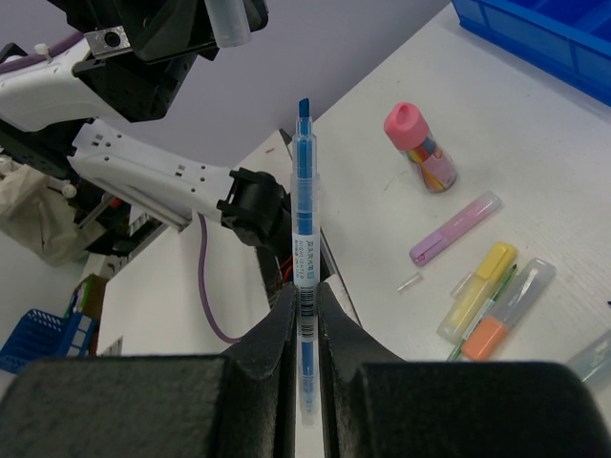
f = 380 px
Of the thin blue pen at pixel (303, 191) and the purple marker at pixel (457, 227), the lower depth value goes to the thin blue pen.
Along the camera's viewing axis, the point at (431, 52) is 61 cm out.
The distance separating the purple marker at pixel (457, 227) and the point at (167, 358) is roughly 43 cm.
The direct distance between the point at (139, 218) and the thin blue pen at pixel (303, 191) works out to 115 cm.
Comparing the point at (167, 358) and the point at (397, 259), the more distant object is the point at (397, 259).
